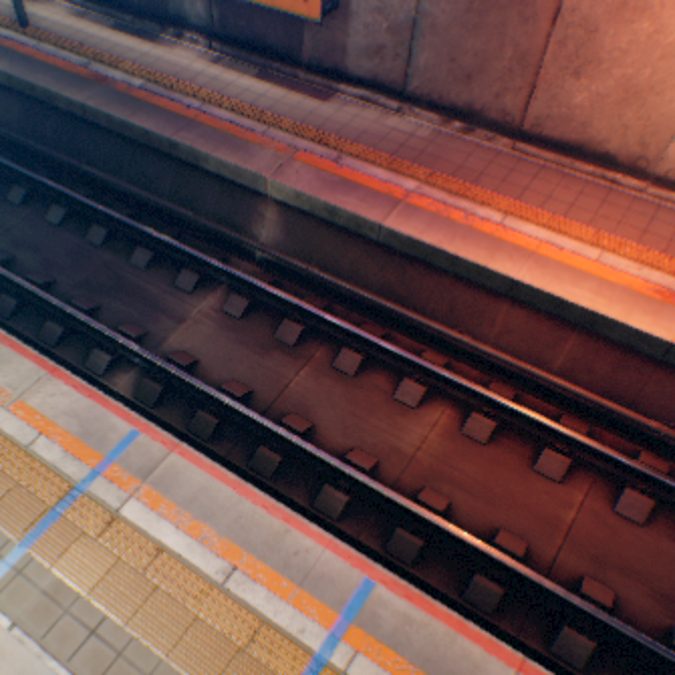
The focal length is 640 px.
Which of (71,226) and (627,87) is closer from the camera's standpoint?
(627,87)

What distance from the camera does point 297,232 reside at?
34.6 feet

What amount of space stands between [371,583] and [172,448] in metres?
2.59

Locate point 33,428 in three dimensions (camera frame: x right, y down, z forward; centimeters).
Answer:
(-350, 105, 693)

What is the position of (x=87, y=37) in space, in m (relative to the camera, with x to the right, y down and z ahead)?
(-5.05, -5.90, 13.07)

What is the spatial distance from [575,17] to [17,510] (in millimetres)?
9333

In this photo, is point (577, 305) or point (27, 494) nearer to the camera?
point (27, 494)

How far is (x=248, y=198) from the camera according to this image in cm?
1078

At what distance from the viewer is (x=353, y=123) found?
37.2ft

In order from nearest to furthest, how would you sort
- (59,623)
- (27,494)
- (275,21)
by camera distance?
(59,623) < (27,494) < (275,21)

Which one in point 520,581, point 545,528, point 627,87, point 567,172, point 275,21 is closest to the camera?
point 520,581

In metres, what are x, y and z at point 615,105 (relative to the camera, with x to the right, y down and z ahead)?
(3.74, -3.11, 9.95)

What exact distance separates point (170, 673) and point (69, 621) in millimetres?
1103

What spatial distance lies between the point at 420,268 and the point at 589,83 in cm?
336

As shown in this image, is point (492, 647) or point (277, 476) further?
point (277, 476)

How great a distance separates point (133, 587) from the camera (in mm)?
5805

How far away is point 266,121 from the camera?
37.0 feet

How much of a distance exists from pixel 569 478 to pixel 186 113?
8435mm

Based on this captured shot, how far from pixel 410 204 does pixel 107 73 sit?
6465mm

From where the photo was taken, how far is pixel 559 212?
32.8 ft

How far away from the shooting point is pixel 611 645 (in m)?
7.08

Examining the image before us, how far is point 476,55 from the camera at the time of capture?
34.4 ft

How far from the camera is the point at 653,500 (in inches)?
328
